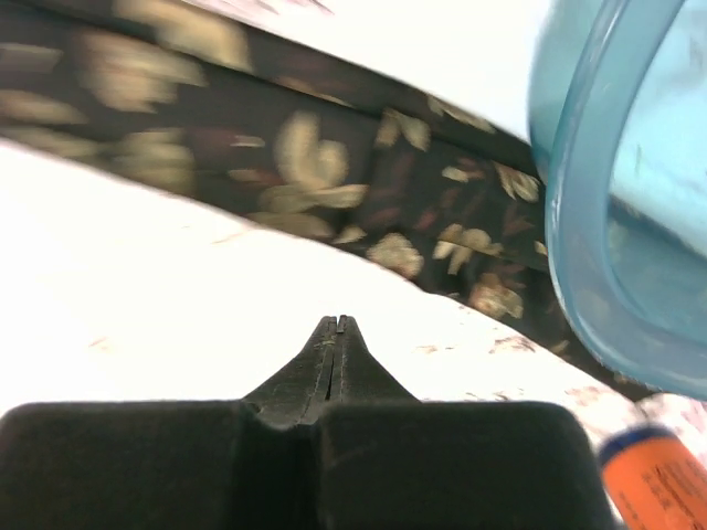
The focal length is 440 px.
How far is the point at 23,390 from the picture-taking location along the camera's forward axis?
0.650 feet

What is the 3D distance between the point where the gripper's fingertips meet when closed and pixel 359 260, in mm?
41

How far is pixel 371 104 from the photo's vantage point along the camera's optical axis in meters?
0.149

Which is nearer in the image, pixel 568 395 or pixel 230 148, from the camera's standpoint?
pixel 230 148

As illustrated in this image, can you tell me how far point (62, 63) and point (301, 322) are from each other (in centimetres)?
12.7

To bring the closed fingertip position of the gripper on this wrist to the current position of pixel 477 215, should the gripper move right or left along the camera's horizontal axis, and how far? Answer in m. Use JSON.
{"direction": "right", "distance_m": 0.054}

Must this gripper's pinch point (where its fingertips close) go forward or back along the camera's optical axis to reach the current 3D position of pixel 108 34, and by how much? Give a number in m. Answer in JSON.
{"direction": "back", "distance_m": 0.020}

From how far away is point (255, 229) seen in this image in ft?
0.555

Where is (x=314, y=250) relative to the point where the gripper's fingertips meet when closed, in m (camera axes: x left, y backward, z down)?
(0.011, -0.028, -0.027)

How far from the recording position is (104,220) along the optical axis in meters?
0.160

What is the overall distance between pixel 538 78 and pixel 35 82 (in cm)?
16.5

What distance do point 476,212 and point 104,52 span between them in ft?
0.451

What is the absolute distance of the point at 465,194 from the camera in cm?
16.5

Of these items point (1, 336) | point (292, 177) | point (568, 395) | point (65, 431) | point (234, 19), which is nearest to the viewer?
point (65, 431)

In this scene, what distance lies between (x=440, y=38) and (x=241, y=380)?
0.556 feet

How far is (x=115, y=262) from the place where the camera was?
16.9 centimetres

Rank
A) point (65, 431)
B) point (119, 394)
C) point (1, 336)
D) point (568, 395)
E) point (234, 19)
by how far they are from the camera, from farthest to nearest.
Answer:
1. point (568, 395)
2. point (119, 394)
3. point (1, 336)
4. point (234, 19)
5. point (65, 431)

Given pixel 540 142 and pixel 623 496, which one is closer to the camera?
pixel 540 142

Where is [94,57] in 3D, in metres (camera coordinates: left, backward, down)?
(0.081, -0.132, -0.064)

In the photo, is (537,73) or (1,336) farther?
(1,336)

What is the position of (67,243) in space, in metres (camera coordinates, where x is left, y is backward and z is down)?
(0.110, -0.163, -0.009)

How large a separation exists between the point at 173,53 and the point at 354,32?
0.057m

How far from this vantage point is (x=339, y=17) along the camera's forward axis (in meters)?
0.135

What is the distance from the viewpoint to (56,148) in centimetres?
14.4

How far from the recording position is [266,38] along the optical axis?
13.5cm

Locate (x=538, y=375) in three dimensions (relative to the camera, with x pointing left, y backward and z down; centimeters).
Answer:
(-9.9, -23.5, 5.9)

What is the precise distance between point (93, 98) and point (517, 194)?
153 mm
